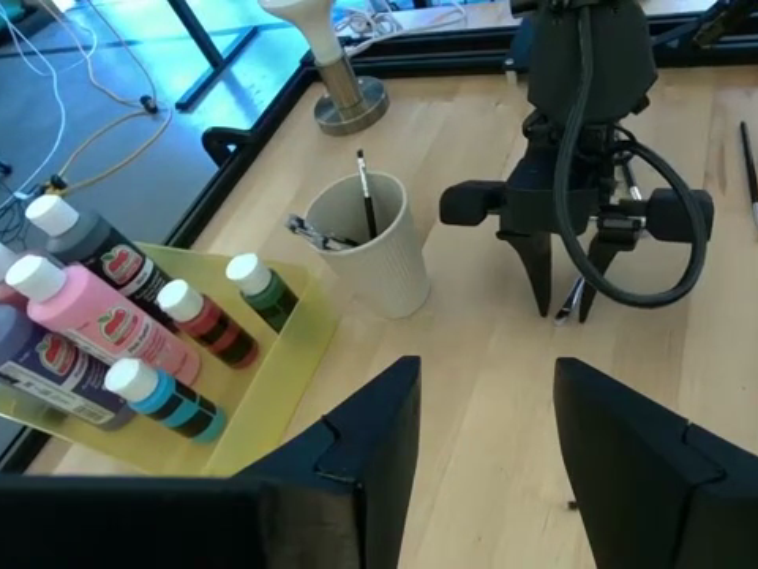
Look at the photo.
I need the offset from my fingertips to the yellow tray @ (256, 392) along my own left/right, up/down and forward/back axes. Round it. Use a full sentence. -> The move that takes the tool tip to the yellow tray, in its own frame, is 6 inches to the left, 6 inches down and 9 inches forward.
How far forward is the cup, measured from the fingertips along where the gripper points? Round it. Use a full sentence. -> Projected onto the approach axis, the distance from the fingertips to the cup comes to 11 inches.
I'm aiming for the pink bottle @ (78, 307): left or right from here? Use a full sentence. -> Compared with the jaws, the pink bottle @ (78, 307) is off to the left.
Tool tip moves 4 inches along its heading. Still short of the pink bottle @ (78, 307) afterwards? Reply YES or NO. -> YES
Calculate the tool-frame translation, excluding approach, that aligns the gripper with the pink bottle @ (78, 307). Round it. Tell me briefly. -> You'd move 11 inches to the left and 3 inches down.
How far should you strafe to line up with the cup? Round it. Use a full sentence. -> I need to move sideways to line up with the cup, and the move is 2 inches to the left.
